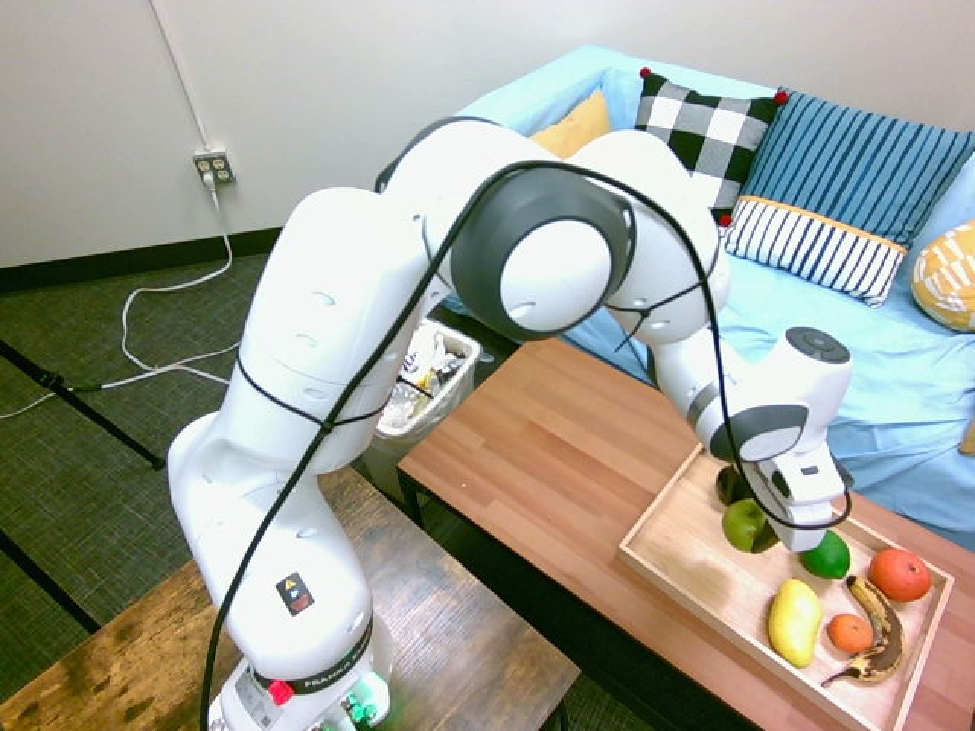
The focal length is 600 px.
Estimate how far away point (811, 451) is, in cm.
69.3
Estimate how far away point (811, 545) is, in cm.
71.4
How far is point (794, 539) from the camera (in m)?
0.707
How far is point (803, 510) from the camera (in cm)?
68.9
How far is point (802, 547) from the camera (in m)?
0.714
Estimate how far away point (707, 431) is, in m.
0.646
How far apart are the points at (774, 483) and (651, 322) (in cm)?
35.1
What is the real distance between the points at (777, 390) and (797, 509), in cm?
16.2
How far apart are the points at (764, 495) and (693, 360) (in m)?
0.227
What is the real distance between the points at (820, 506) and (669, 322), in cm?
37.1
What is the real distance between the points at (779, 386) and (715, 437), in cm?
8.4
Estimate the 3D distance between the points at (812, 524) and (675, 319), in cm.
38.0
